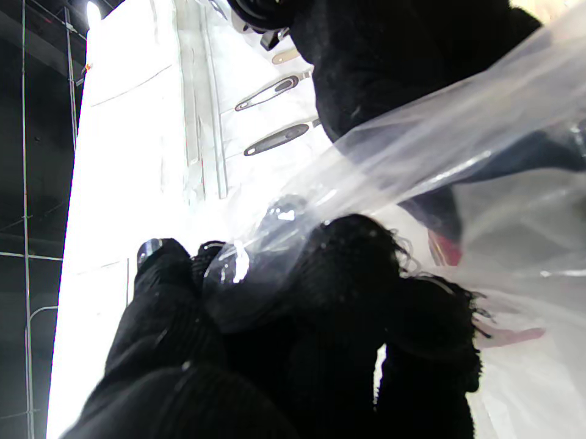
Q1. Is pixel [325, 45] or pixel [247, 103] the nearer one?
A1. Pixel [325, 45].

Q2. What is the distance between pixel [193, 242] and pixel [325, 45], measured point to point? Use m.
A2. 0.558 m.

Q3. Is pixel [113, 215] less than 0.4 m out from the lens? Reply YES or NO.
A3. NO.

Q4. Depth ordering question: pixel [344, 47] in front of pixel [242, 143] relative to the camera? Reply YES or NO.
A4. YES.

